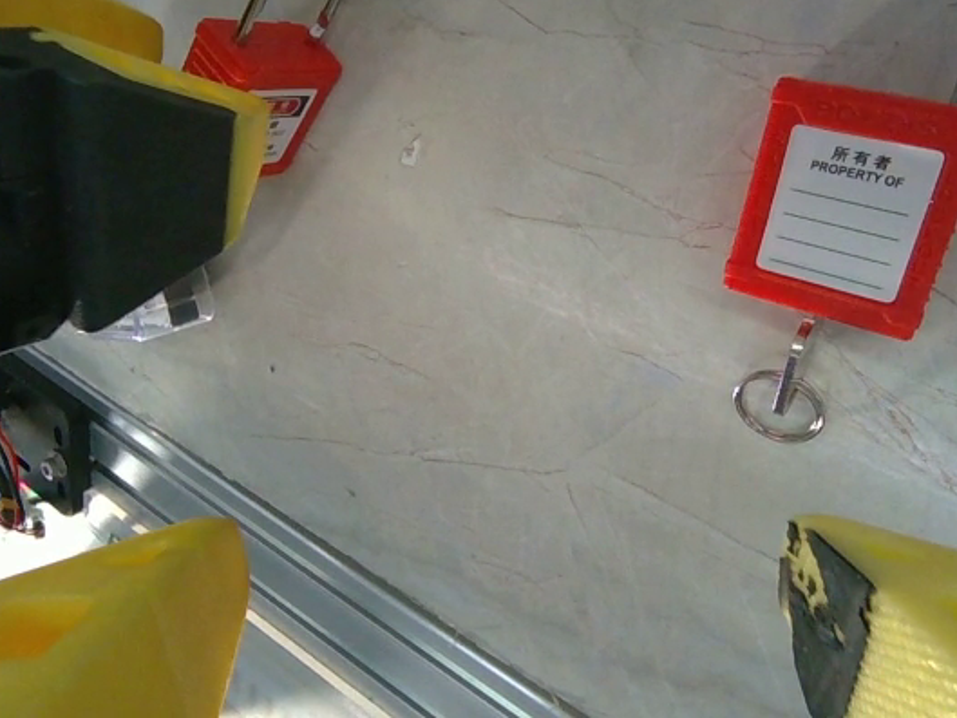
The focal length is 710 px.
How much should the claw move across and up or down to aim at the labelled red padlock at x=858, y=203?
Answer: Right 6.8 cm; up 2.6 cm
Does the ray from the fingers go within 3 cm of the small silver key at x=798, y=351? Return a boolean.
Answer: False
How far must the jaws travel forward to reach the level of the small silver key at x=798, y=351?
Answer: About 6.0 cm
what's the forward distance to the labelled red padlock at x=858, y=203 from the fingertips along the gripper's axis
Answer: About 6.2 cm
